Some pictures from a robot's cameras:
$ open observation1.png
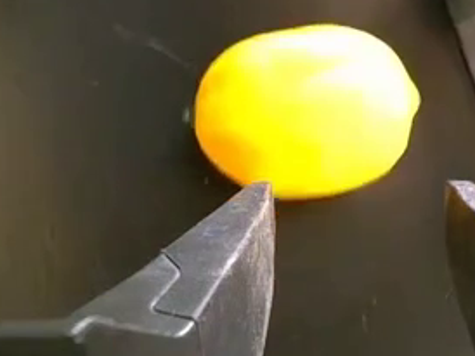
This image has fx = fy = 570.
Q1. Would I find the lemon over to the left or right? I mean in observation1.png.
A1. right

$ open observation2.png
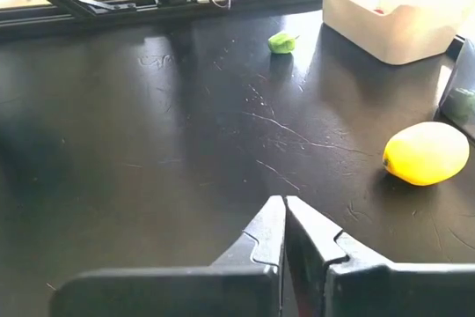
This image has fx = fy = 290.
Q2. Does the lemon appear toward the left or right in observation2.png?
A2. right

